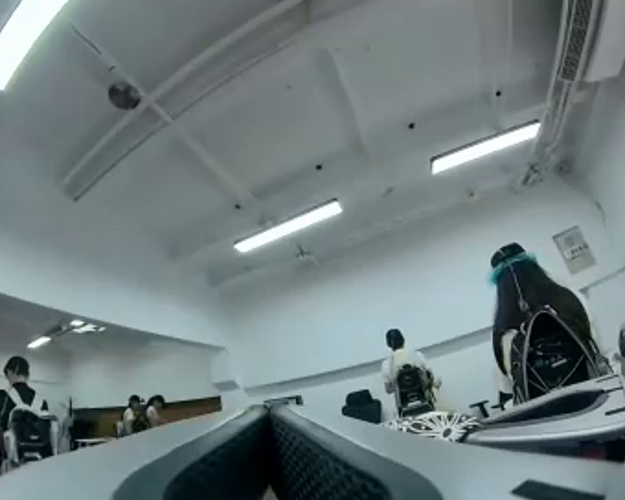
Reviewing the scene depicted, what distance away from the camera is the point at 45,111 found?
1.488m

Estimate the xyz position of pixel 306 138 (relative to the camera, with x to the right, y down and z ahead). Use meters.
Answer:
(-0.041, -1.062, 2.590)

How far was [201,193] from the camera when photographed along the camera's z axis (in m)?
2.807

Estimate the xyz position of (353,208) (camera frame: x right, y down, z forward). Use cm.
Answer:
(50.6, -50.2, 340.8)

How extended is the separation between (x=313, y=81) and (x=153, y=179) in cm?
175.7

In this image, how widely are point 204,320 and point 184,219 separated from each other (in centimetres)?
141.4

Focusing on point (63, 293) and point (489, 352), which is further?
point (489, 352)

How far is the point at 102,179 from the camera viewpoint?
217.6cm

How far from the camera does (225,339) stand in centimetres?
377.8

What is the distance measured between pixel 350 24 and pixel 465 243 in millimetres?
2757

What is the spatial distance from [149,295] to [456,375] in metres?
3.629

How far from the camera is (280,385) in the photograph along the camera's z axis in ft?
11.485

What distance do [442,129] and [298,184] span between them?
1.620 m

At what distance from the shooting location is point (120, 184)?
235.7 centimetres

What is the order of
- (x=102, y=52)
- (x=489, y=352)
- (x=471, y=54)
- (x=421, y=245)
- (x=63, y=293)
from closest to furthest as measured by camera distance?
1. (x=102, y=52)
2. (x=63, y=293)
3. (x=471, y=54)
4. (x=489, y=352)
5. (x=421, y=245)

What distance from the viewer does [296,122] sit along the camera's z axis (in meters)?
2.406

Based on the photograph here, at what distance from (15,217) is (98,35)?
5.210 feet

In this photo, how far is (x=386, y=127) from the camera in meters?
2.671

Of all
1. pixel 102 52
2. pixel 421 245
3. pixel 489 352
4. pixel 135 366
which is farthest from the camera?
pixel 135 366

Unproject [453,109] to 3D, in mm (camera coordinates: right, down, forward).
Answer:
(1449, -1415, 2615)

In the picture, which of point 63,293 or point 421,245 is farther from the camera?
point 421,245

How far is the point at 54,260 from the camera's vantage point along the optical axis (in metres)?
1.761

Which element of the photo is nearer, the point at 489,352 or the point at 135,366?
the point at 489,352
